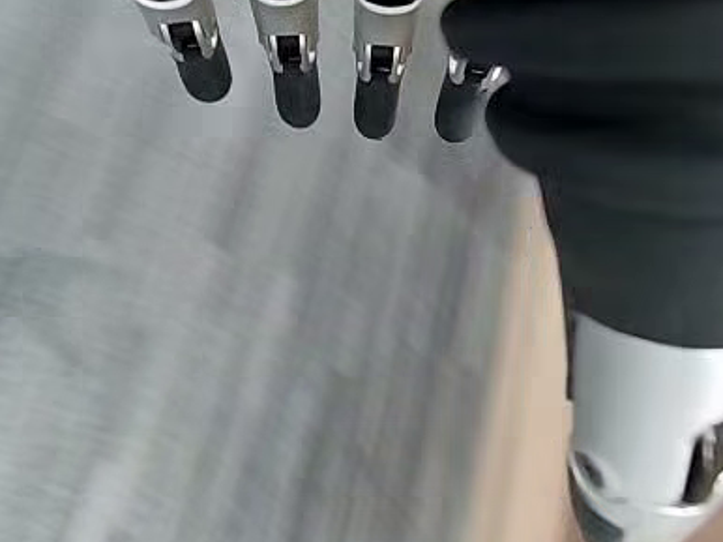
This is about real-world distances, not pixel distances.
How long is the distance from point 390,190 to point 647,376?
787 mm

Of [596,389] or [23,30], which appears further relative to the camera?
[23,30]

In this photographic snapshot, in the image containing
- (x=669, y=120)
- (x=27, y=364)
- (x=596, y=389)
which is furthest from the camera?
(x=27, y=364)

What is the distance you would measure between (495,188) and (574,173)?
3.062 ft

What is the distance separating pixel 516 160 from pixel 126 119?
66.2 centimetres

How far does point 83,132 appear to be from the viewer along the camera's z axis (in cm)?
61.5

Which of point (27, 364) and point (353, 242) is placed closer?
point (27, 364)

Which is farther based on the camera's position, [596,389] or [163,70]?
[163,70]

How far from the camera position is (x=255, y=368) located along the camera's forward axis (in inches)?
27.14

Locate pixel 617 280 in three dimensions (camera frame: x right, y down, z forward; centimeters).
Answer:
(2.6, 0.1, 6.1)

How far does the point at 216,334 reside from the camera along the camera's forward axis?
667 millimetres

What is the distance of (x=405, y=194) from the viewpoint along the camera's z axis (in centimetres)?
85.7

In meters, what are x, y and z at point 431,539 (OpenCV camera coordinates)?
(0.093, 0.360, 0.805)

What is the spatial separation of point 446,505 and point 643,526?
2.638ft

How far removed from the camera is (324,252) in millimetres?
766

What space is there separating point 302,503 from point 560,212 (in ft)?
2.308

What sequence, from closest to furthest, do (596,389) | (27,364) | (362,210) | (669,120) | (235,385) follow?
1. (669,120)
2. (596,389)
3. (27,364)
4. (235,385)
5. (362,210)

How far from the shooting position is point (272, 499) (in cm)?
68.0

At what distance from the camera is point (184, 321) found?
64.9 centimetres

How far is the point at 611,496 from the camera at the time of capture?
0.077m

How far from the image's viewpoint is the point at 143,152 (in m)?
0.648

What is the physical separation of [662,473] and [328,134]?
0.757 m

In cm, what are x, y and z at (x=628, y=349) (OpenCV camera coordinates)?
(2.9, 0.8, 6.5)
